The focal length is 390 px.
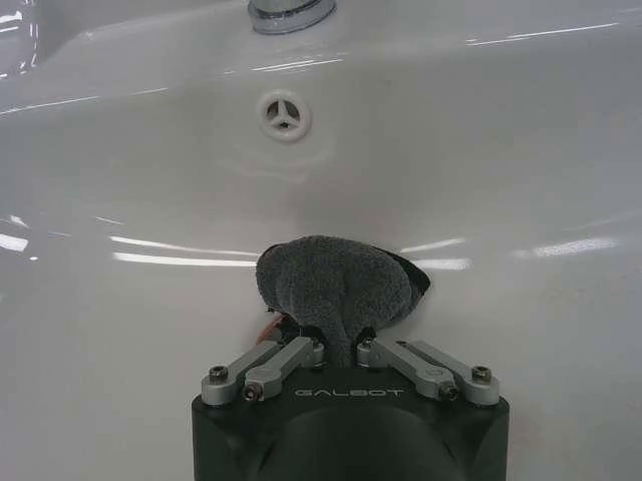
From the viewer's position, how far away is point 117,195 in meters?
0.26

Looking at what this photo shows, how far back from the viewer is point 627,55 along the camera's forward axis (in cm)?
16.1

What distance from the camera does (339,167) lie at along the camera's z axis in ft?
0.72

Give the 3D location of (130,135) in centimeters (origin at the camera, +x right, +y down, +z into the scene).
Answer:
(-11.0, -6.4, 23.2)

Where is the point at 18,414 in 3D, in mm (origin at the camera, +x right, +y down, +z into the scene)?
(-190, 111, 248)

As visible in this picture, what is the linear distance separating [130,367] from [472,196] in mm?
234

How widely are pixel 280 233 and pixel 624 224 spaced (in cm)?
18.9

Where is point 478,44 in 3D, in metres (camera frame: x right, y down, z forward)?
(0.074, -0.089, 0.174)

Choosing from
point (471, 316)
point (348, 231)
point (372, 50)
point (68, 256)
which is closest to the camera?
point (372, 50)

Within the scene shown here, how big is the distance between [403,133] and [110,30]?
0.731ft

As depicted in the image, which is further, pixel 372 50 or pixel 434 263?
pixel 434 263

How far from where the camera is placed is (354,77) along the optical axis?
0.627 ft

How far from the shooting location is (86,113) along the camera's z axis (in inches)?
9.00

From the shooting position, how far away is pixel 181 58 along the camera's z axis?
226 millimetres

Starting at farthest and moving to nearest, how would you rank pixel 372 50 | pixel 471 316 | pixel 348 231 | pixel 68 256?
pixel 68 256, pixel 348 231, pixel 471 316, pixel 372 50

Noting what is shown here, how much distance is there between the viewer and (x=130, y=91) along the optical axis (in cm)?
21.8

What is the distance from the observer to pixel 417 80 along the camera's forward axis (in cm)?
18.5

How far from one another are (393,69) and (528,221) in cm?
10.9

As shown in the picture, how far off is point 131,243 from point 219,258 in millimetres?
65

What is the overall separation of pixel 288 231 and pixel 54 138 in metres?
0.16

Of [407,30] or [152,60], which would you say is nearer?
[407,30]

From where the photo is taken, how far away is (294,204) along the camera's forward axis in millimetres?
242

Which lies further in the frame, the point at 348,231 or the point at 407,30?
the point at 348,231
